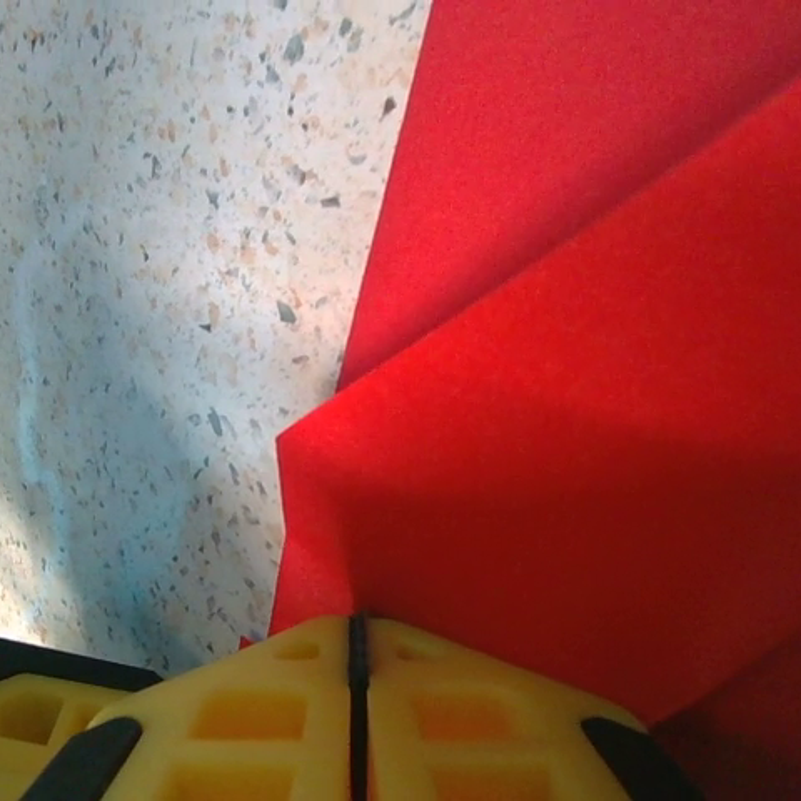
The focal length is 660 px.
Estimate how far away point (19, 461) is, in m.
0.18
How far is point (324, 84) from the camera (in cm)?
8.4
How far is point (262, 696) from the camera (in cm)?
6.9
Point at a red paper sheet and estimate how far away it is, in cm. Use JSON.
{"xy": [608, 483], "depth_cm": 6.2}
